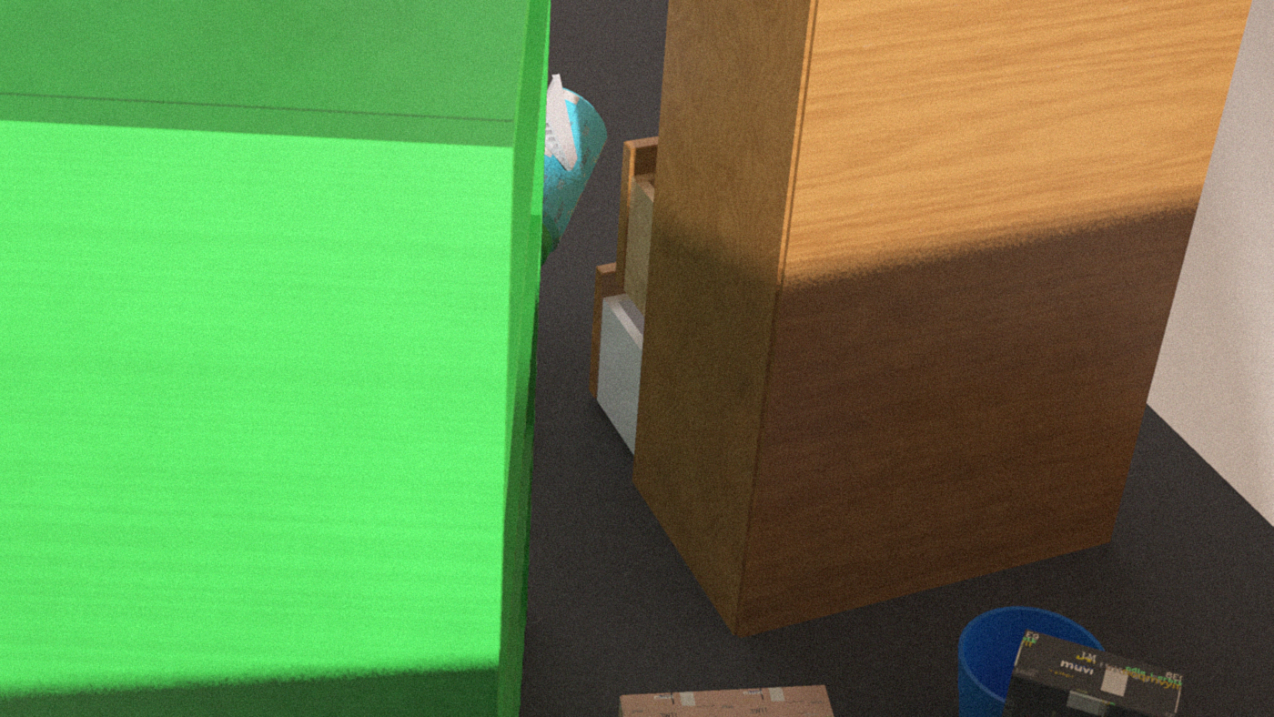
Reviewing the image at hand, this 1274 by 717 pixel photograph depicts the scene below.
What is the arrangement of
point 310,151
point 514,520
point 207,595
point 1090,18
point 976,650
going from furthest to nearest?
point 976,650 → point 1090,18 → point 514,520 → point 207,595 → point 310,151

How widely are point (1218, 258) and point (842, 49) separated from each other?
2.394m

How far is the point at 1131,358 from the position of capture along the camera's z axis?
1296 mm

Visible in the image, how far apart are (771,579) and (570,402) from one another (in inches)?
11.10

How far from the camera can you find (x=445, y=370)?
2.008ft

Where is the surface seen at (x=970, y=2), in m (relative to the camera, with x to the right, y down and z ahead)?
(0.182, -0.194, 1.073)

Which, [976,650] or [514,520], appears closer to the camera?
[514,520]

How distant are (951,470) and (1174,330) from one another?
193.0 cm

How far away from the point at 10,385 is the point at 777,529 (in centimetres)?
70.3

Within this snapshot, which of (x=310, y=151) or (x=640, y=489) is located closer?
(x=310, y=151)

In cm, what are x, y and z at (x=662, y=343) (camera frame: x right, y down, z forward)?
(1.7, -1.0, 131.9)

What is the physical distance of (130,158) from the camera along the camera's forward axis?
22.39 inches

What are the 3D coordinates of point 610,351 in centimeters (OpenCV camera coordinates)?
(-2.0, -0.5, 144.5)

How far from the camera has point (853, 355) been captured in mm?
1190

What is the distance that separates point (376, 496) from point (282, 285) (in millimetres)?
85

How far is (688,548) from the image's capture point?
1344mm

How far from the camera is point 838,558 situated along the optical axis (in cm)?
129.0

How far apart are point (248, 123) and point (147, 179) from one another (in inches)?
1.35

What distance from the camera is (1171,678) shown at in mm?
1042

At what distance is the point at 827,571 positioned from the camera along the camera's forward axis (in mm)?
1294

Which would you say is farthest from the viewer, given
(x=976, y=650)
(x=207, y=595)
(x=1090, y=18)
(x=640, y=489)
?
(x=640, y=489)

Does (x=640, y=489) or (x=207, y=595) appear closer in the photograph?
(x=207, y=595)

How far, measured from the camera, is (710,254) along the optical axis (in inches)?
47.92
